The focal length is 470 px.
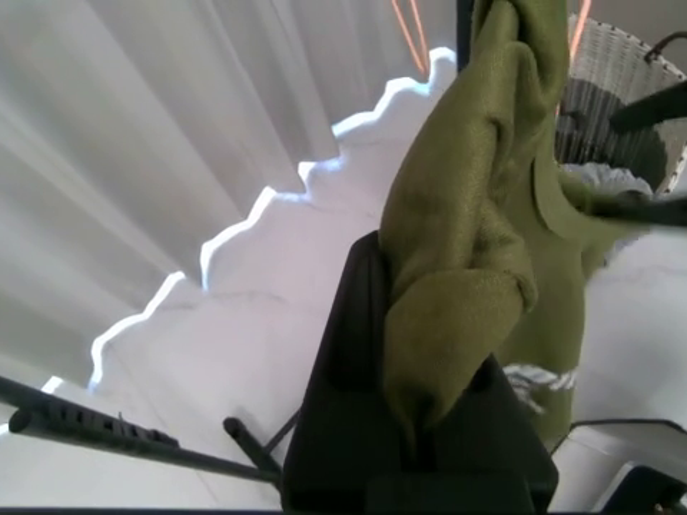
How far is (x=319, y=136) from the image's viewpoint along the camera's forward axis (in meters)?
1.423

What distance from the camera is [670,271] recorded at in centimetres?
111.0

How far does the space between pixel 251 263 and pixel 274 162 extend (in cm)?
31.0

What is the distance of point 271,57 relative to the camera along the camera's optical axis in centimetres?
118.4

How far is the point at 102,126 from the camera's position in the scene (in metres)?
1.009

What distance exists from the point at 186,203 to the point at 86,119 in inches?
14.32

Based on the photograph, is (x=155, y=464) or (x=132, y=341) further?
(x=132, y=341)

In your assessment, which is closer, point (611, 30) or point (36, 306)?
point (611, 30)

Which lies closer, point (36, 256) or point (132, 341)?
point (36, 256)

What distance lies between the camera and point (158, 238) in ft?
4.132

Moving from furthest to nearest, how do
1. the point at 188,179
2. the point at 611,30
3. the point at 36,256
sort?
1. the point at 188,179
2. the point at 36,256
3. the point at 611,30

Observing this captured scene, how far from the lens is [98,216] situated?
3.679ft

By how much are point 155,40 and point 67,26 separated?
0.545 feet

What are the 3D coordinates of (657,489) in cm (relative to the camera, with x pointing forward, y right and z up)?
(70.6, 48.7, -36.1)

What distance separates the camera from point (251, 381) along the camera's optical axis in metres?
1.211

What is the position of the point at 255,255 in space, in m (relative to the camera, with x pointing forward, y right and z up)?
(1.413, -0.264, 0.006)

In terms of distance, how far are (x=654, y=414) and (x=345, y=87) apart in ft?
3.876

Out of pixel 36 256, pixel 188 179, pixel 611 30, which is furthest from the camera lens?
pixel 188 179

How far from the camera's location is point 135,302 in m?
1.365

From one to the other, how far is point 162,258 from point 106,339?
0.304 metres

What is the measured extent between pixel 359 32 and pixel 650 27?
86.5 centimetres

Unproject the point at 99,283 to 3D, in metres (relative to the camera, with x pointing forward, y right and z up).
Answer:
(1.237, -0.645, -0.070)

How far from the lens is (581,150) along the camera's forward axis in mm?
1196
